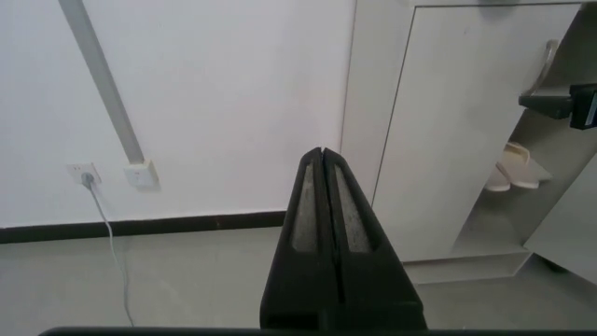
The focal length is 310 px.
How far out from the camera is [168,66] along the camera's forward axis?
0.602 metres

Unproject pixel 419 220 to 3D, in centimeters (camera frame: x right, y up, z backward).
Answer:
(25.3, -10.0, -62.2)

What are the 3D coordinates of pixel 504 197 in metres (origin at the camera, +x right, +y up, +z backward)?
(0.540, -0.066, -0.780)

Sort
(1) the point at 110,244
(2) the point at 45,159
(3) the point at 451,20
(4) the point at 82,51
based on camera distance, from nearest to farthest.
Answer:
1. (3) the point at 451,20
2. (4) the point at 82,51
3. (2) the point at 45,159
4. (1) the point at 110,244

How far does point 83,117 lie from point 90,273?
16.19 inches

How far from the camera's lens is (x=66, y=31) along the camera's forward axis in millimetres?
547

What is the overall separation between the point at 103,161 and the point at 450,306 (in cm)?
92.1

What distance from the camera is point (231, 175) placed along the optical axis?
2.538ft

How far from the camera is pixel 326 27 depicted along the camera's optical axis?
0.591m

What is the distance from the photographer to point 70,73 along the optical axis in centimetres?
59.0

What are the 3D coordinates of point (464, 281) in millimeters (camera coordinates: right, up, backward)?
(457, -297, -819)

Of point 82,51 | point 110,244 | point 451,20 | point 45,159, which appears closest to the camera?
point 451,20

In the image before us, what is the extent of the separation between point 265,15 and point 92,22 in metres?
0.311

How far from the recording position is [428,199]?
581 millimetres

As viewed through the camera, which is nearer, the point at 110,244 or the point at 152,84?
the point at 152,84

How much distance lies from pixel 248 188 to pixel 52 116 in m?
0.450

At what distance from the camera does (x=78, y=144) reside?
67.8cm

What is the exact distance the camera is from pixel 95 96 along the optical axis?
619 mm

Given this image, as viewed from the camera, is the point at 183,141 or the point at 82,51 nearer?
the point at 82,51

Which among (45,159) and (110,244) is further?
(110,244)

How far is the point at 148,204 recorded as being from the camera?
2.633 feet

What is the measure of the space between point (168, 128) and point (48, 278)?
511mm

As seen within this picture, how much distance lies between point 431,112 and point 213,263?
0.650m
